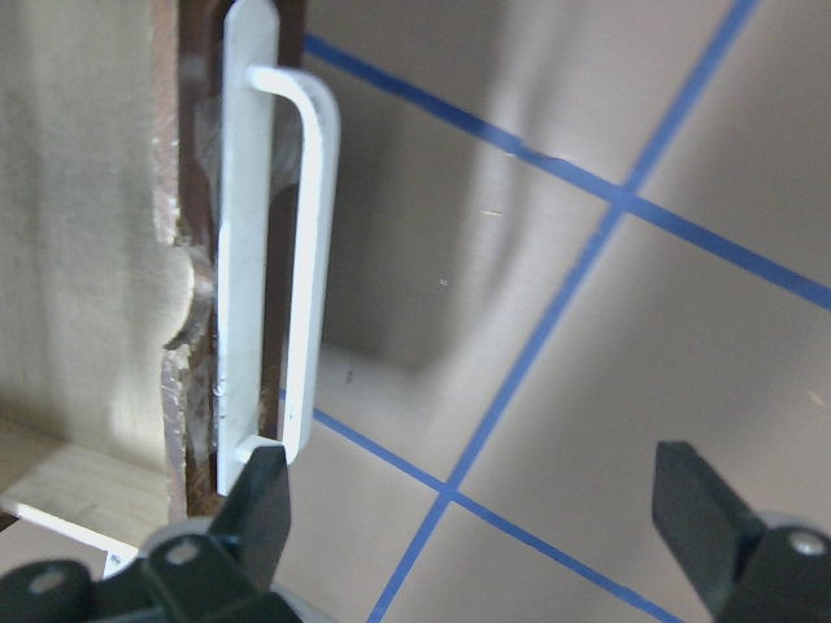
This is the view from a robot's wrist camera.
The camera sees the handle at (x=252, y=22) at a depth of 0.200 metres.
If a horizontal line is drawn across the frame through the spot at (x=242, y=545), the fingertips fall above it.
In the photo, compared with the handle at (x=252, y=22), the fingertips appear lower.
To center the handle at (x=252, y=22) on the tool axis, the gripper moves 0.070 metres left and 0.122 metres up.
